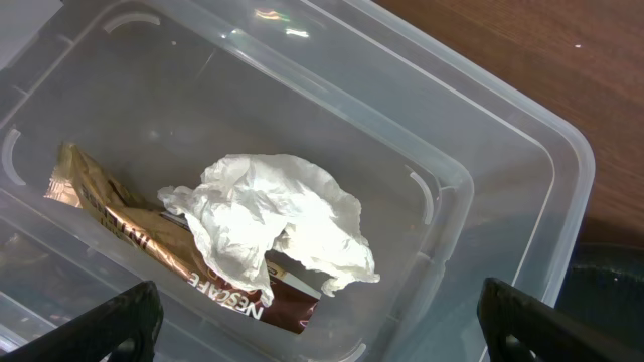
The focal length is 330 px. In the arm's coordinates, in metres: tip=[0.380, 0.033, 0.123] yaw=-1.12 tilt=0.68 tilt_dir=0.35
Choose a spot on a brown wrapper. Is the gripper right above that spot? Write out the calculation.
Brown wrapper: pixel (84, 186)
Going straight down, the gripper lands at: (305, 275)
Gap right in the picture ≈ -0.129 m
Gap up in the picture ≈ 0.049 m
Picture right, in the arm's axes = (cos(yaw), sin(yaw)) = (cos(-1.12), sin(-1.12)) = (0.436, -0.900)
Picture up, in the arm's axes = (-sin(yaw), cos(yaw)) = (0.900, 0.436)
Move = gap right × picture right + gap up × picture up = -0.129 × (0.436, -0.900) + 0.049 × (0.900, 0.436) = (-0.012, 0.137) m
Goal = tip + move = (0.380, 0.033) + (-0.012, 0.137) = (0.368, 0.170) m
Distance to move = √((-0.012)² + 0.137²) = 0.138 m
Lined up (within 0.02 m)? 0.138 ≥ 0.02, so no
